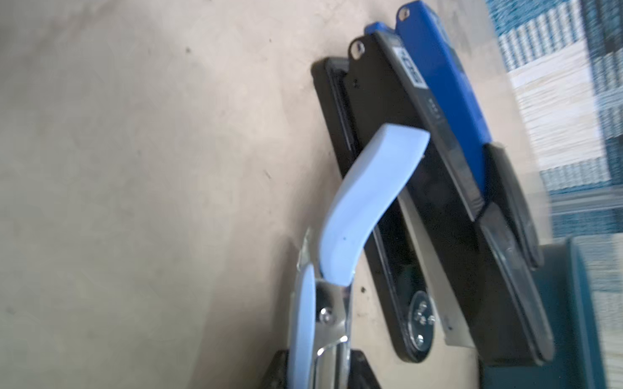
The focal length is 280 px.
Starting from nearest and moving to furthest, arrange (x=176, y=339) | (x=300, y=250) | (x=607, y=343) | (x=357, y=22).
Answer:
(x=176, y=339) → (x=300, y=250) → (x=357, y=22) → (x=607, y=343)

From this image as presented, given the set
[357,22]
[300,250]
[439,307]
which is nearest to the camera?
[300,250]

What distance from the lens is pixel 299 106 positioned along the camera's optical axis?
0.381 feet

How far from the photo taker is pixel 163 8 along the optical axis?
0.08 m

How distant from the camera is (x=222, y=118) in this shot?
0.09 m

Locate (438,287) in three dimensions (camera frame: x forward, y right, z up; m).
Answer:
(0.122, 0.056, -0.038)

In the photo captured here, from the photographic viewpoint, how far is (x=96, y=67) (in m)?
0.07

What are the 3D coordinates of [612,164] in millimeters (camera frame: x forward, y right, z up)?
(587, 637, 59)

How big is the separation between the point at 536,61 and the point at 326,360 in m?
0.66

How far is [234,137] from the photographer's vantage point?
0.09m

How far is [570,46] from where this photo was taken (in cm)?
48.3

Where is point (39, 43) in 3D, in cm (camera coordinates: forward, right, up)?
(6.3, -5.7, 3.0)

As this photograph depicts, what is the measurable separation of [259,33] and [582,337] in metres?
0.24

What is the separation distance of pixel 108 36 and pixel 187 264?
5.6 centimetres

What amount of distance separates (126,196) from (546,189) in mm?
871

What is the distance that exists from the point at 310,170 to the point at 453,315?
8.7 centimetres

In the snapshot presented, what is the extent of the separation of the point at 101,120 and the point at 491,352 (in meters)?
0.15

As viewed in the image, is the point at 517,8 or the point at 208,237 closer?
the point at 208,237

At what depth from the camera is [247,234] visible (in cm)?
9.1

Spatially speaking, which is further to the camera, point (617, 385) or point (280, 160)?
point (617, 385)

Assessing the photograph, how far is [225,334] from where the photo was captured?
0.08 metres

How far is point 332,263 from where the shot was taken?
0.08 meters
